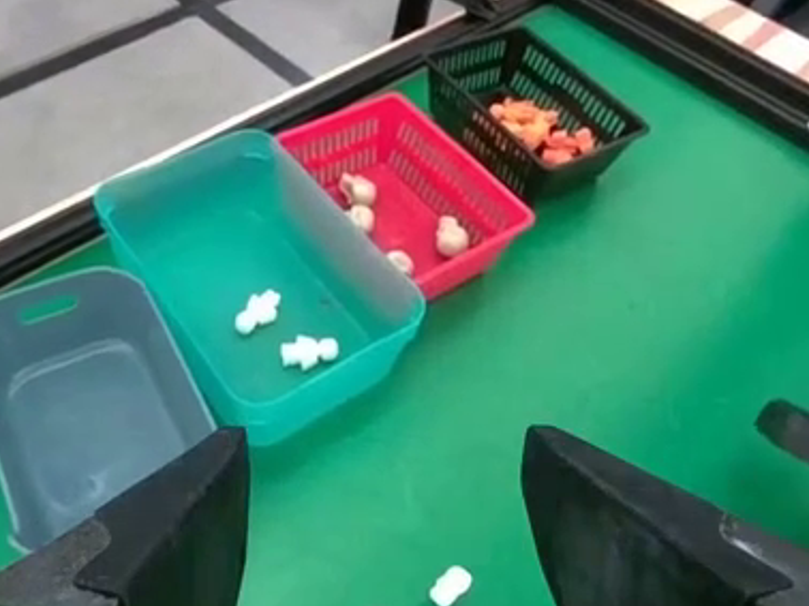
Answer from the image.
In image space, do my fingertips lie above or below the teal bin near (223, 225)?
below

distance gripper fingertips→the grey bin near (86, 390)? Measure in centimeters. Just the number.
33.7

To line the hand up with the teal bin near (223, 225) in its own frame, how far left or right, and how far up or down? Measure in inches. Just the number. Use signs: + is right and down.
(-3.2, 1.4)

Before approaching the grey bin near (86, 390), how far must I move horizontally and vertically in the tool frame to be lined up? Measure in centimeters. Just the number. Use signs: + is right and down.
(-15.2, 11.3)

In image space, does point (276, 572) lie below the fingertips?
yes

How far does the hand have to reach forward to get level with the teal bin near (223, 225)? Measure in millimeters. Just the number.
393

